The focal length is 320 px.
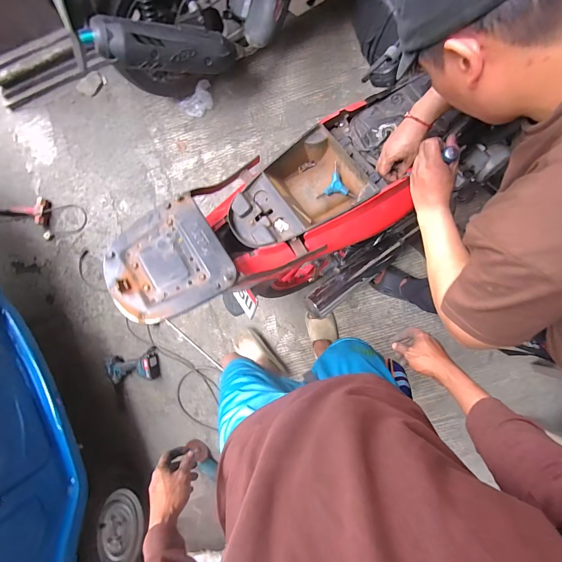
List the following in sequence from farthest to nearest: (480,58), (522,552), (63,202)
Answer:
1. (63,202)
2. (480,58)
3. (522,552)

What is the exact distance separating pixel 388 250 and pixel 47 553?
1.453 meters

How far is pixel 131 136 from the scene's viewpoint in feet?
5.279

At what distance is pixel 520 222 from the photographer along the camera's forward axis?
1.129 ft

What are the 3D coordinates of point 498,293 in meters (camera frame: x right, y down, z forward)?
(0.273, 0.016, 0.400)

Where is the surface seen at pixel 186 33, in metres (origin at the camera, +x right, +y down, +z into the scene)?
(-0.324, -0.850, 1.095)

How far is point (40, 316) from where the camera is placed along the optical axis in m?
1.584

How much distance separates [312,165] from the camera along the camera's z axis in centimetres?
84.1

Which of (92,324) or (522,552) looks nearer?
(522,552)

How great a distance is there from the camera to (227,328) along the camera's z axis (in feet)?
4.728

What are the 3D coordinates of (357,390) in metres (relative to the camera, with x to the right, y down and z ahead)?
(0.126, 0.182, 0.526)

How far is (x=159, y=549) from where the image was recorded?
45.8 cm

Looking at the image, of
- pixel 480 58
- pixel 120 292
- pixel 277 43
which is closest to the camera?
pixel 480 58

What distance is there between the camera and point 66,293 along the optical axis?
156.6 centimetres

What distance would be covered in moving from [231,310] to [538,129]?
92.5cm

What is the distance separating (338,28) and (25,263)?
1930 mm

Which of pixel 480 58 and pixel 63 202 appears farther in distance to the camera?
pixel 63 202

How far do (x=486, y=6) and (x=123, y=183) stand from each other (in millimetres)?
1617

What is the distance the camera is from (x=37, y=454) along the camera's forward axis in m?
1.058

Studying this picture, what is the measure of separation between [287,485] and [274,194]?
56.9 cm

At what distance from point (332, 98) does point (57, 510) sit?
1.895 metres

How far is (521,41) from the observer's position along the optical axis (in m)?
0.308

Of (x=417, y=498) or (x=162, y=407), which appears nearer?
(x=417, y=498)
